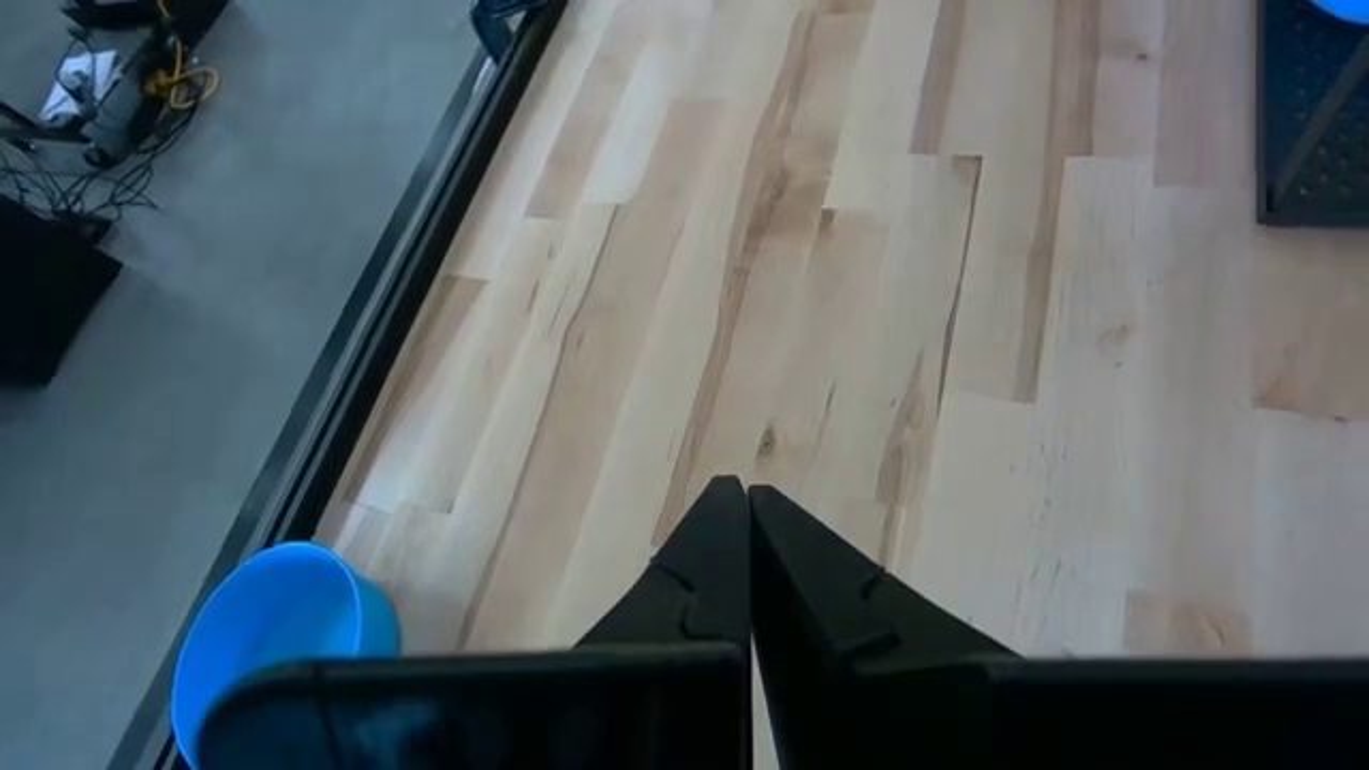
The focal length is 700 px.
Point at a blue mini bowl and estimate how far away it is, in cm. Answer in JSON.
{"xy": [291, 610], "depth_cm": 40.5}
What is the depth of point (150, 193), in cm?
244.0
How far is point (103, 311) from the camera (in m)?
2.212
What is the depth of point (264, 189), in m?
2.253
